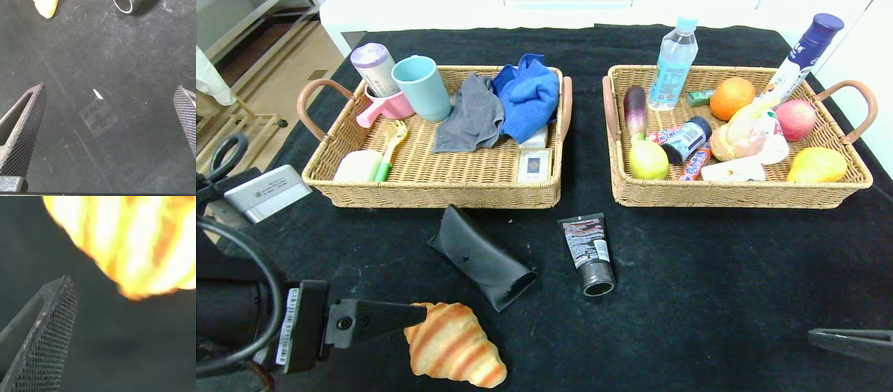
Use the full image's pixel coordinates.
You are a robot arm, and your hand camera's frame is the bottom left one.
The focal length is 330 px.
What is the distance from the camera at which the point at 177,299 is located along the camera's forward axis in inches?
10.15

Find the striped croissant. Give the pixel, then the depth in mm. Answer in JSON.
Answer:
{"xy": [147, 226], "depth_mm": 188}

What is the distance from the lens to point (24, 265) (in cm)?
22.7

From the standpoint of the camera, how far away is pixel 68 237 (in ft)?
0.739

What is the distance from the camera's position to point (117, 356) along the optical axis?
0.877 feet

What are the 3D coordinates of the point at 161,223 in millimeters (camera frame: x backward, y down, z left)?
(-188, -40, -37)

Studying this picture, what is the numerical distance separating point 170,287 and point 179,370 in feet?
0.353

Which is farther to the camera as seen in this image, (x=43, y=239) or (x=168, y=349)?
(x=168, y=349)

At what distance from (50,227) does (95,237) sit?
0.122ft

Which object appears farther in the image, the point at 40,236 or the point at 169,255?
the point at 40,236

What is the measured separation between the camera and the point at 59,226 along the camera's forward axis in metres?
0.222

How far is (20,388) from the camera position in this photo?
0.085 meters

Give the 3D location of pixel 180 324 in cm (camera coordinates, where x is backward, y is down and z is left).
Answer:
(-26.8, 2.5, -6.8)

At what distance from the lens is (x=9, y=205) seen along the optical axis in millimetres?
212

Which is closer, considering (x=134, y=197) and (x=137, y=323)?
(x=134, y=197)

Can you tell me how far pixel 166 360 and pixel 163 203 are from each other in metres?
0.143

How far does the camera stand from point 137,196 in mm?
189
